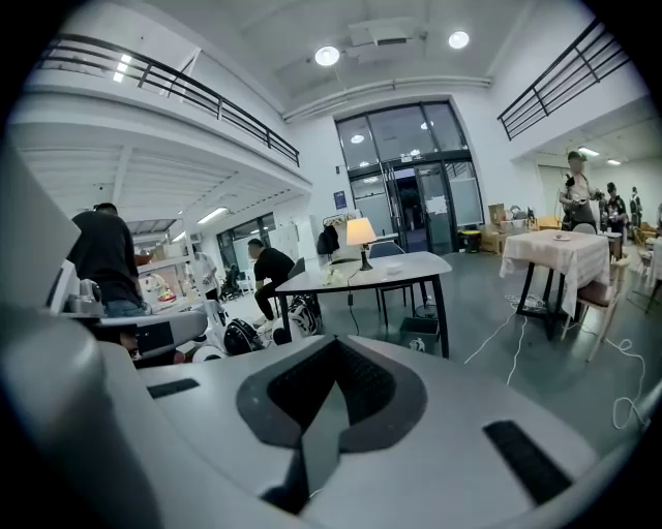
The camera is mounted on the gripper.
1. How far do you reckon the lamp at pixel <361, 235> is from pixel <475, 236>?
Roughly 394 cm in a straight line.
2. how much deeper in the frame is pixel <296, 229> than the lamp at pixel <361, 235>
Approximately 310 cm.
3. Can you tell how far pixel <264, 220> is from the camera?
Its depth is about 508 cm.
4. How much distance separates the camera from pixel <475, 236>?
Roughly 312 cm.
